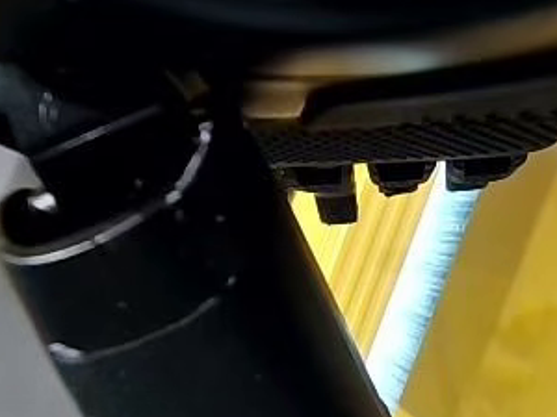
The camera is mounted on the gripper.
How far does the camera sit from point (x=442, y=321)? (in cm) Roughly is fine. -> 80 centimeters
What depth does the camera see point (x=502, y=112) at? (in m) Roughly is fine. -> 0.07 meters
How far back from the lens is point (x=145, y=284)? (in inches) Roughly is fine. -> 2 inches
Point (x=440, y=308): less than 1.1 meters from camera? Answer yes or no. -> yes
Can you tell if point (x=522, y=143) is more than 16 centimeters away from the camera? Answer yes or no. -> no
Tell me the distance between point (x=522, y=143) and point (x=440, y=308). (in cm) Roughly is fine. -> 79 centimeters
